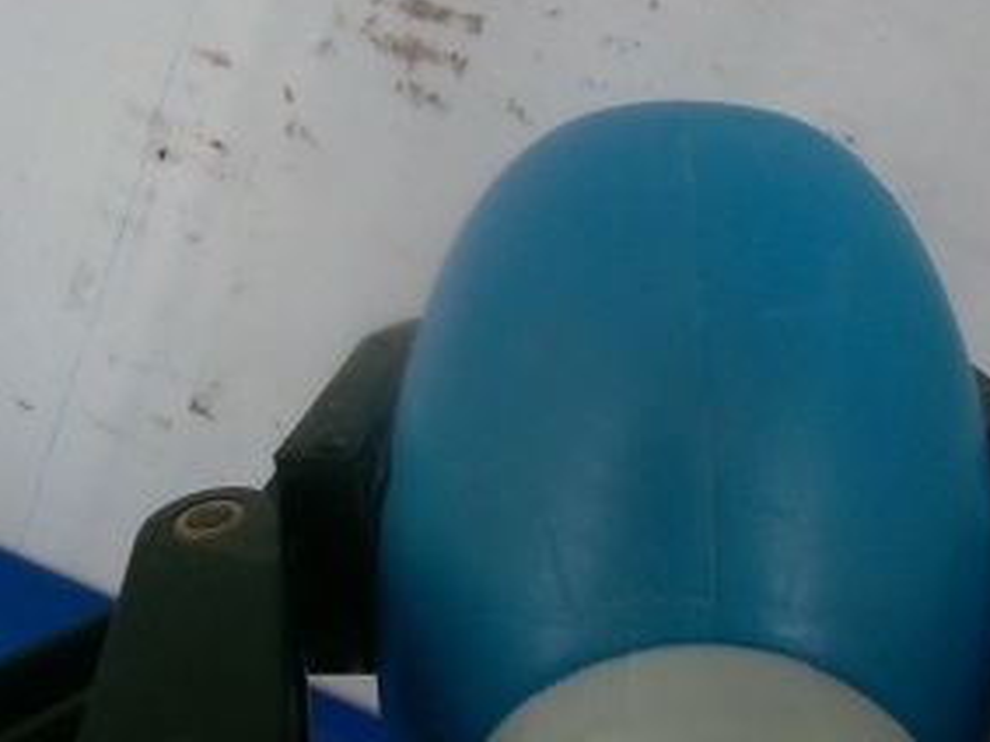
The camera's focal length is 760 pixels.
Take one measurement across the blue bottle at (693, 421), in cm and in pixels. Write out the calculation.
True size ≈ 6.1 cm
Endpoints: (397, 421), (981, 421)
Size in the image = 981 - 397 = 584 px
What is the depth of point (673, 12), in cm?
20.0
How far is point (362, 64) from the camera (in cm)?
20.5
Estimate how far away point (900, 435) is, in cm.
7.2
